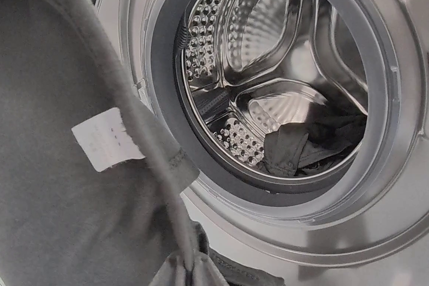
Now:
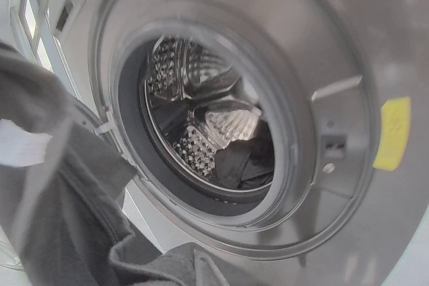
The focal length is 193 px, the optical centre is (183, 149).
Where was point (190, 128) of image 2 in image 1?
[231, 119]
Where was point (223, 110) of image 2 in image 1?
[269, 96]
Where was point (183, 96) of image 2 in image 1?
[223, 83]
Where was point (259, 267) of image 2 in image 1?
[325, 277]
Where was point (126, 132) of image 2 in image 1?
[162, 113]
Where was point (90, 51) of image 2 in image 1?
[121, 19]
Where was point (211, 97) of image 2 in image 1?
[255, 81]
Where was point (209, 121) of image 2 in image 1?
[253, 111]
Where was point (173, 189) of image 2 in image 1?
[216, 178]
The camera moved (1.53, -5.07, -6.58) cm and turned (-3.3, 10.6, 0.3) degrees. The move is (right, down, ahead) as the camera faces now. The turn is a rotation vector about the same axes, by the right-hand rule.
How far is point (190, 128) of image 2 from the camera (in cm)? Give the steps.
Same point in image 1: (231, 119)
Lens distortion: small
Without the rotation = (231, 119) rotated by (3.3, -10.6, -0.3) degrees = (194, 108)
Shift in y = 108 - 128 = -20 px
Pixels from centre = 108 - 149 = -41 px
Depth = (focal length × move down - pixels from centre × move ahead) / shift = (193 × (-5.07) - (-41) × (-6.58)) / (-20) = (-978.51 - 269.78) / (-20) = -1248.29 / (-20) = 62.4 cm
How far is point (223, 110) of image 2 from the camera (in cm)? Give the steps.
Same point in image 1: (269, 96)
Lens distortion: too large to triangulate
Depth by eye ≈ 54.9 cm
